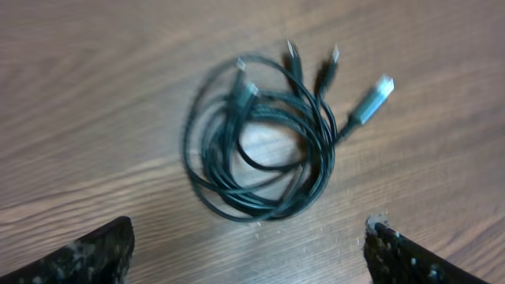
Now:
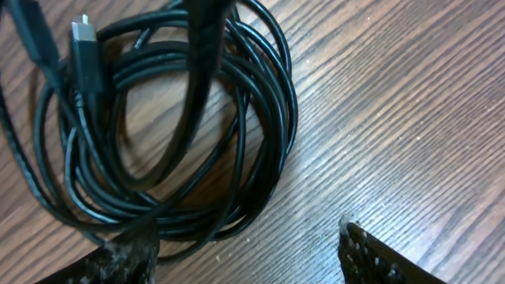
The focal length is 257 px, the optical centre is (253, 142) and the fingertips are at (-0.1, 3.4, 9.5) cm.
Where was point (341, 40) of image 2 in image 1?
[362, 145]
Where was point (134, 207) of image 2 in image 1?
[228, 185]
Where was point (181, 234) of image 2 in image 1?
[247, 208]
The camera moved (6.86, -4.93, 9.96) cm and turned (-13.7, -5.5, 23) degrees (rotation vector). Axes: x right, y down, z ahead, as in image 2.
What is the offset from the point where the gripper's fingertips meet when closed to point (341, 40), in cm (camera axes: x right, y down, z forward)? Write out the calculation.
In image 1: (362, 145)
Lens distortion: small
With the camera's turn undone = (362, 145) rotated by (13.7, 5.5, -23) degrees = (377, 30)
Shift in x = 377 − 341 = 36 px
Pixels from centre = 377 − 253 = 124 px
Depth = (focal length × move right − pixels from centre × move ahead) / shift = (257 × 6.86 − 124 × 9.96) / 36 = (1763.02 − 1235.04) / 36 = 527.98 / 36 = 14.7 cm
Right of the camera = (x − centre x) × depth / focal length = (341 − 253) × 14.7 / 257 = 5.0 cm
Down from the camera = (y − centre y) × depth / focal length = (40 − 142) × 14.7 / 257 = -5.8 cm
Offset = (right, down, depth) − fingertips = (5.0, -5.8, 14.7) − (-0.1, 3.4, 9.5) = (5.1, -9.2, 5.2) cm
Between the fingers? no
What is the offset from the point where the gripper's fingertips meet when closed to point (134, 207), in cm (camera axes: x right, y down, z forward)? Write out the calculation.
In image 1: (228, 185)
Lens distortion: small
With the camera's turn undone = (228, 185) rotated by (13.7, 5.5, -23) degrees = (259, 126)
Shift in x = 259 − 134 = 125 px
Pixels from centre = 259 − 253 = 6 px
Depth = (focal length × move right − pixels from centre × move ahead) / shift = (257 × 6.86 − 6 × 9.96) / 125 = (1763.02 − 59.76) / 125 = 1703.26 / 125 = 13.6 cm
Right of the camera = (x − centre x) × depth / focal length = (134 − 253) × 13.6 / 257 = -6.3 cm
Down from the camera = (y − centre y) × depth / focal length = (207 − 142) × 13.6 / 257 = 3.4 cm
Offset = (right, down, depth) − fingertips = (-6.3, 3.4, 13.6) − (-0.1, 3.4, 9.5) = (-6.2, 0.0, 4.1) cm
Between the fingers? no
